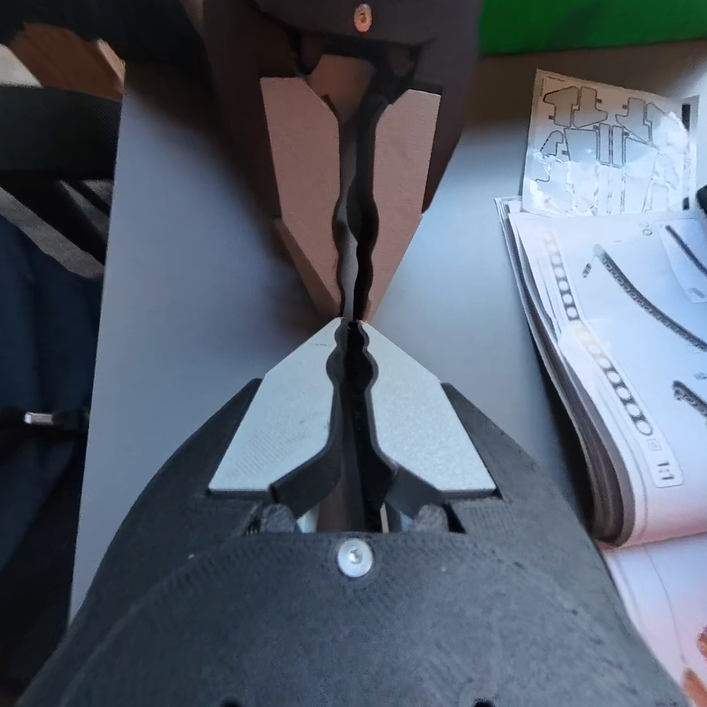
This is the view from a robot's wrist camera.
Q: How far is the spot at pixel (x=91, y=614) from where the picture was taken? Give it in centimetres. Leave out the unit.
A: 4.6
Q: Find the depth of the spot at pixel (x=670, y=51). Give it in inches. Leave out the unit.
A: 8.5
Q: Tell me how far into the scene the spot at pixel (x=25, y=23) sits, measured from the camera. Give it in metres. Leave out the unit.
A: 0.188
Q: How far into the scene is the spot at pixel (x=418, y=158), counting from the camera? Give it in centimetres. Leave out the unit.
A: 11.7
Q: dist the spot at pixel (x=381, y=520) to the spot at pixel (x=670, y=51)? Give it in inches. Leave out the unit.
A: 14.8
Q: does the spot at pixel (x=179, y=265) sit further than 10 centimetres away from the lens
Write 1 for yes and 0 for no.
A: 1
